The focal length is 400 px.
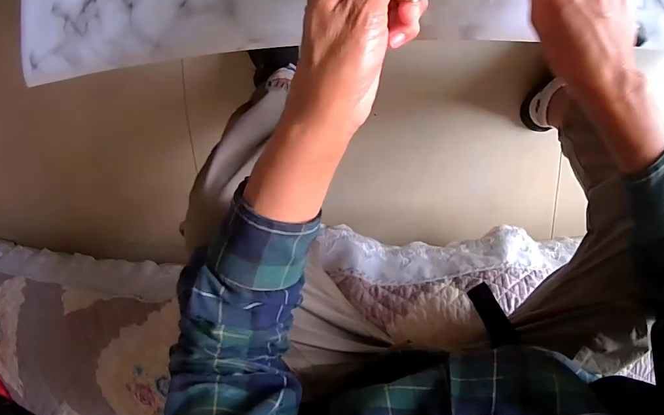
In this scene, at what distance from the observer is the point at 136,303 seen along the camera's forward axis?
0.713 meters

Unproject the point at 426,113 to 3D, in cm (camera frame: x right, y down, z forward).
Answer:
(18.9, -19.2, 78.8)

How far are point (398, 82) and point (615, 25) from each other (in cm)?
59.7

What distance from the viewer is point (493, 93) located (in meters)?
0.729

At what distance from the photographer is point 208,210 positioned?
0.355 meters

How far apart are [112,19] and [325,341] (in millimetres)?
396

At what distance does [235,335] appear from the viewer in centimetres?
28.5

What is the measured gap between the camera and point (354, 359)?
45.5 cm

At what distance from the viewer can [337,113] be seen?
0.708ft

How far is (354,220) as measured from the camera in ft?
3.057

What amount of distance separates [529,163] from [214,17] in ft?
2.290

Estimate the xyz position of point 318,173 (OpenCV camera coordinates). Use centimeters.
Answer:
(-0.8, -2.1, 25.0)

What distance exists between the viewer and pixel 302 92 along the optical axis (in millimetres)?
207

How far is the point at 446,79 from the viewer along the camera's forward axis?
2.424ft

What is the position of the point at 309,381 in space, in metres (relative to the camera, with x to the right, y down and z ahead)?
(-0.034, 0.195, 0.426)
